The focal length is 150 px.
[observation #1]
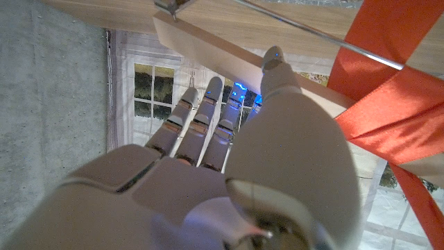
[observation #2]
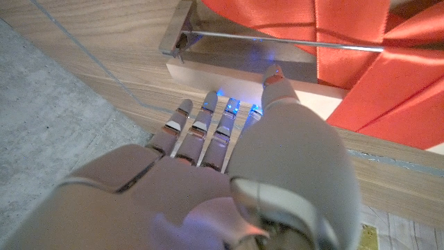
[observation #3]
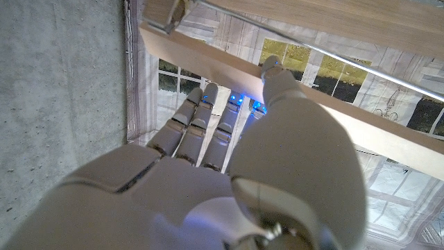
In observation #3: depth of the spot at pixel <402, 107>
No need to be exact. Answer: Estimated at 51 cm.
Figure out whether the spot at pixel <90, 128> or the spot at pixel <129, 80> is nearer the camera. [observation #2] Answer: The spot at pixel <129, 80> is the nearer one.
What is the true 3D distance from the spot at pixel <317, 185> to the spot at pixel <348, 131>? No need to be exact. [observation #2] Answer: Around 21 cm, point to point.
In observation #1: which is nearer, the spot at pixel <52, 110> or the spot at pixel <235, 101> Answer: Closer: the spot at pixel <235, 101>
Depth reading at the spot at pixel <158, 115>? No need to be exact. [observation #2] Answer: That's 47 cm.
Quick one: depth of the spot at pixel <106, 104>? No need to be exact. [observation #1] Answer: Estimated at 69 cm.
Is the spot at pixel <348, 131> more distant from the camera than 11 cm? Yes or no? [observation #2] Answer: Yes.
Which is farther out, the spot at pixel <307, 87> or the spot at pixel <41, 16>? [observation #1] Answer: The spot at pixel <41, 16> is the more distant one.
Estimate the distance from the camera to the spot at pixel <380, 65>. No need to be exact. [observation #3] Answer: Depth: 48 cm.
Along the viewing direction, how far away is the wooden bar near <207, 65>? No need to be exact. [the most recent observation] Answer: Depth: 14 cm.
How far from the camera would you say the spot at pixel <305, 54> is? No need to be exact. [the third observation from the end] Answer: The depth is 47 cm.
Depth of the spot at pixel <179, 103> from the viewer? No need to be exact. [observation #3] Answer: About 61 cm from the camera.
